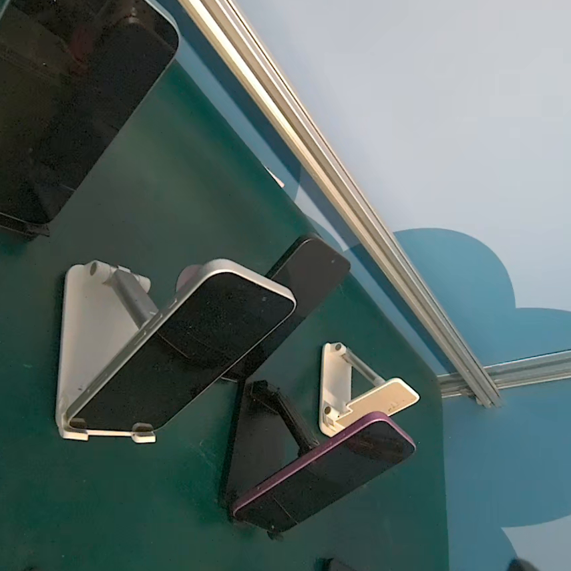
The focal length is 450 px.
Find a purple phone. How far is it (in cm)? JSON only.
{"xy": [322, 475], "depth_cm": 34.7}
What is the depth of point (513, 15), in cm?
40.5
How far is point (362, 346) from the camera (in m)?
0.640
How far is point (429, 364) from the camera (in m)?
0.829
